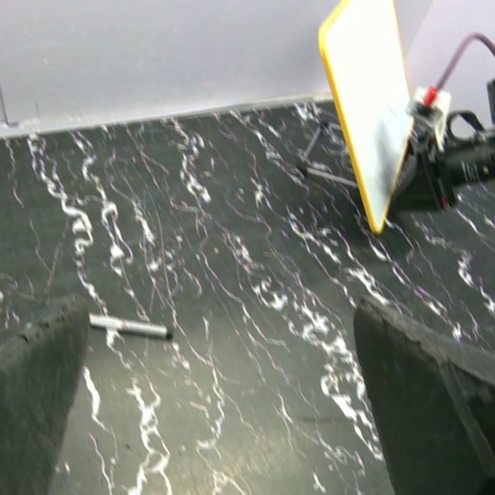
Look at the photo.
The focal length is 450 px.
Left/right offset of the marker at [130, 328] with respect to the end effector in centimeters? left by 9.7
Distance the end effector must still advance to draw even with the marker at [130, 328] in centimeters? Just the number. 15.1
